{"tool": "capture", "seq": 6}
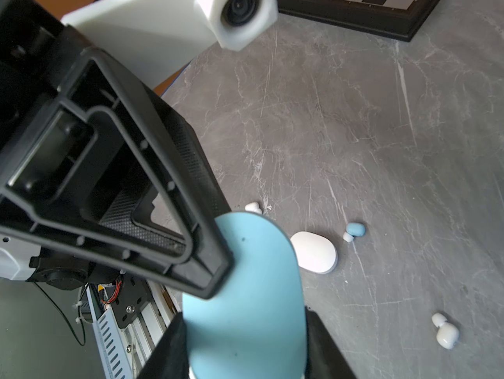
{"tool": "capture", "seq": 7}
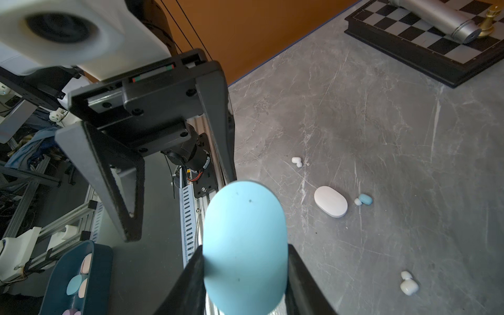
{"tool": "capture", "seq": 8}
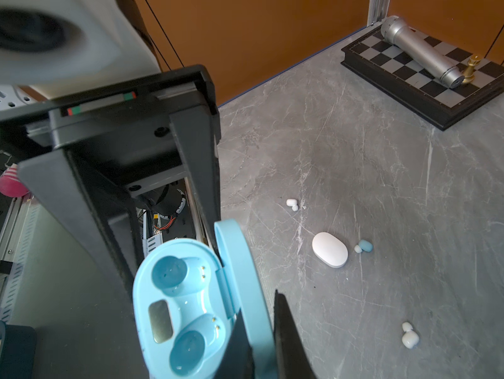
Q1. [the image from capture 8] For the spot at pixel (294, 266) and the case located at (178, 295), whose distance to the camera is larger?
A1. It would be the spot at pixel (294, 266).

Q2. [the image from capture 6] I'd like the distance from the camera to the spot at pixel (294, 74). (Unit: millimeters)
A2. It's 458 millimetres away.

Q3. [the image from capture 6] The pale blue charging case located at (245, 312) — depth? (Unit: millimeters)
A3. 81 millimetres from the camera.

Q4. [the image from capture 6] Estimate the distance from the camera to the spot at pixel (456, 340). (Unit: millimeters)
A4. Depth: 262 millimetres.

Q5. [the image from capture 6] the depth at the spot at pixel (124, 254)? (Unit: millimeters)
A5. Somewhere near 88 millimetres.

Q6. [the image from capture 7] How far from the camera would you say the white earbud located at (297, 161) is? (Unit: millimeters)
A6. It's about 401 millimetres away.

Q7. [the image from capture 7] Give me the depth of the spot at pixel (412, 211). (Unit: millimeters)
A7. That's 291 millimetres.

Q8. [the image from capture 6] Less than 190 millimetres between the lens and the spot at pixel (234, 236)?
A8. yes

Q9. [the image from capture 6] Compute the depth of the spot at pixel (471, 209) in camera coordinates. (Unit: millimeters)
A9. It's roughly 289 millimetres from the lens.

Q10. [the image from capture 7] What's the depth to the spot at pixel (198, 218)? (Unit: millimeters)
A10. It's 447 millimetres away.

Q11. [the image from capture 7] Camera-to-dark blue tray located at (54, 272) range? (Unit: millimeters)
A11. Somewhere near 483 millimetres.

